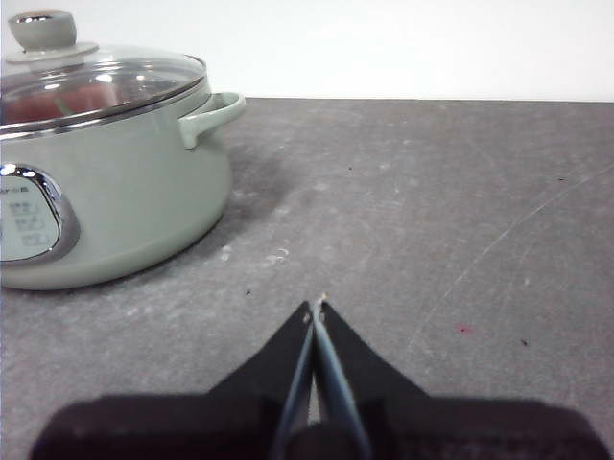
(1) distance camera the point at <542, 213>
Use millimetres.
Solution: 401
(2) How far back from the lens is the point at <251, 74> (millimetres)?
Solution: 793
(3) Tell me the distance from the viewpoint to the point at <536, 156>. Use millimetres.
Solution: 508
(4) Please tell me the depth of the point at <251, 218> as seen from the camera. Use millimetres.
Solution: 433
(5) Checking: how far is the point at <532, 117> from my camera right now (millimetres)?
Solution: 620
(6) What is the distance between the camera and the point at <350, 50> (millimetres)?
Solution: 723
(7) Depth of the point at <55, 236> from the viewer (millimetres)?
Solution: 294
(8) Please determine how far apart the point at <251, 218> and the point at <55, 236> are. Use millimetres.
Solution: 180
